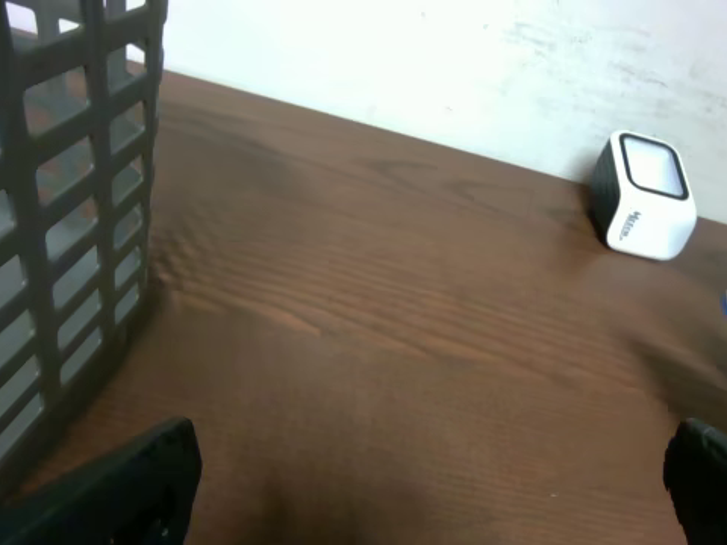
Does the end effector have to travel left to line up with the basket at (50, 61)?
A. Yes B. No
A
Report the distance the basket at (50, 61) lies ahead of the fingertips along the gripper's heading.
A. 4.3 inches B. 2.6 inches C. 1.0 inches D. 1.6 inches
B
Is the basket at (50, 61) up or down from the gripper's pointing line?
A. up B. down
A
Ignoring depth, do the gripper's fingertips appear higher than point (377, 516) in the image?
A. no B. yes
B
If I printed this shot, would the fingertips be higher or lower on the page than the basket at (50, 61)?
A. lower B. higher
A
